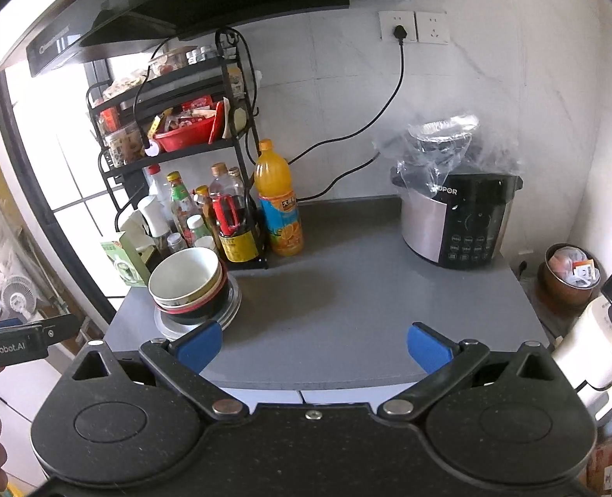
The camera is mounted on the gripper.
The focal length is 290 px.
* **measured depth of pixel (279,47):** 55.7 cm
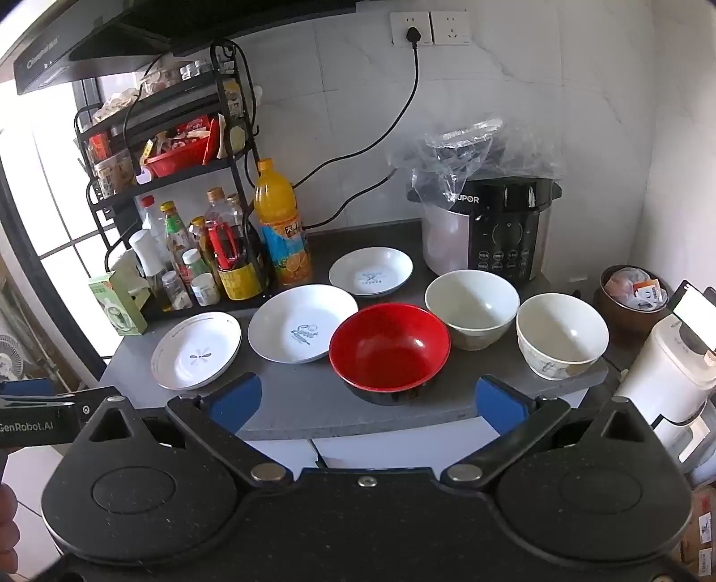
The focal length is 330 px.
* **measured depth of pixel (534,476):** 5.1 cm
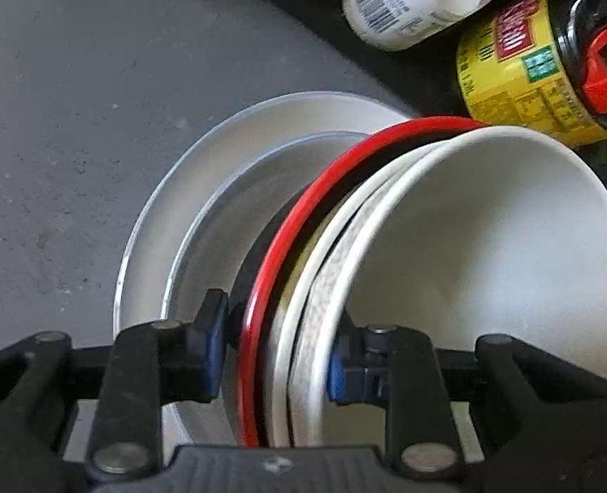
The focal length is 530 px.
* **measured depth of pixel (82,210):** 21.9 cm
